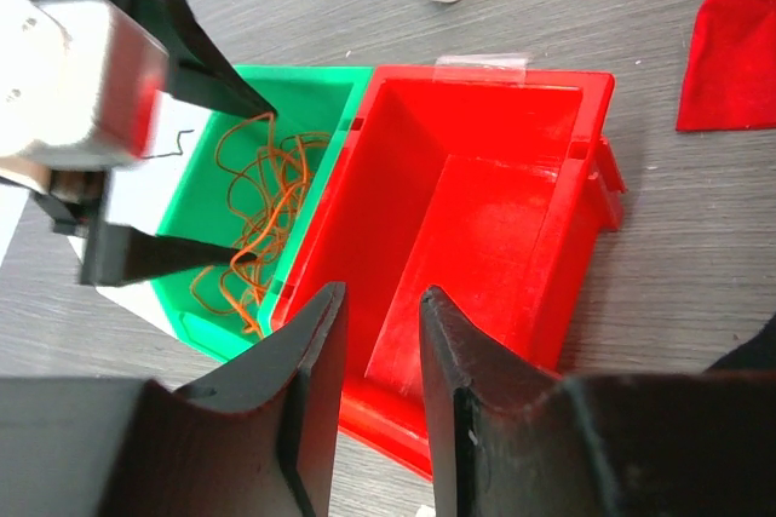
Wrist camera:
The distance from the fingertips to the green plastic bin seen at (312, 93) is 19.1 centimeters.
